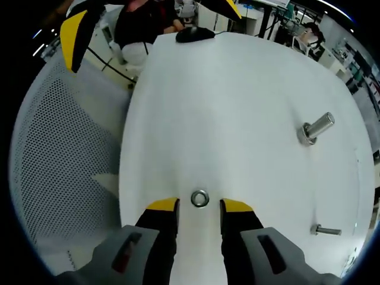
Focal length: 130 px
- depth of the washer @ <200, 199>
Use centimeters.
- Roughly 12.3 cm from the viewpoint.
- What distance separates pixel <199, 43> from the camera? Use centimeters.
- I'd estimate 23.5 cm.
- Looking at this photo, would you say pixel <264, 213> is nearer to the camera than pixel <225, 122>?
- yes
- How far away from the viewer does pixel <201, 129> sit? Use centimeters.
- The camera is 15.1 cm from pixel <201, 129>.
